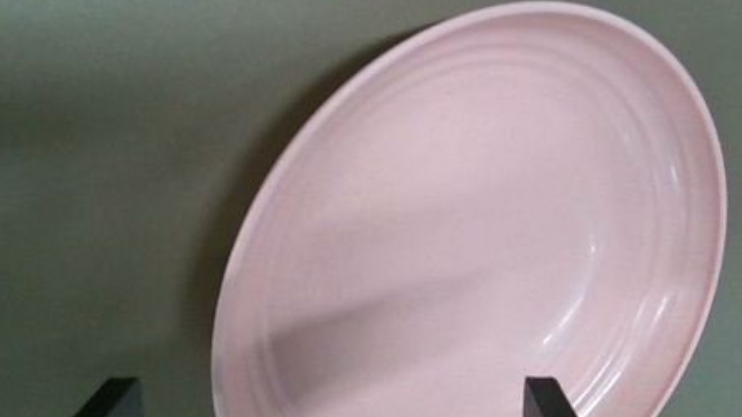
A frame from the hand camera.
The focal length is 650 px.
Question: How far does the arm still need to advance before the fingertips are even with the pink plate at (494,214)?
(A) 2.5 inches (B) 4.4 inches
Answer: A

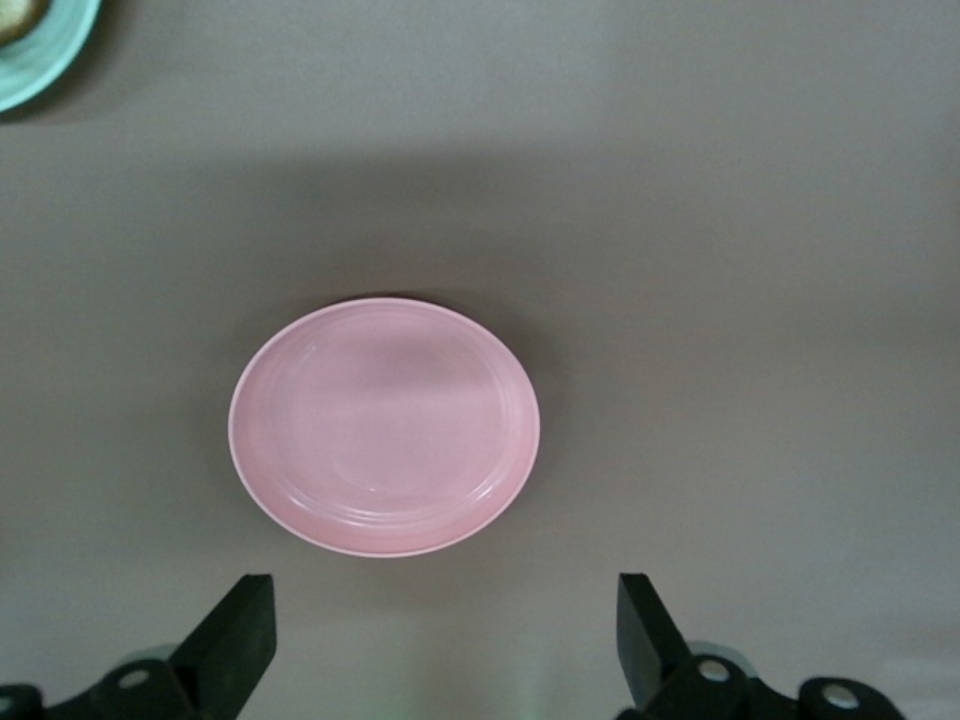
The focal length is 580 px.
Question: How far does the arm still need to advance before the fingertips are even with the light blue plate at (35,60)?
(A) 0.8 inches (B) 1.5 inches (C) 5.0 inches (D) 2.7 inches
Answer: C

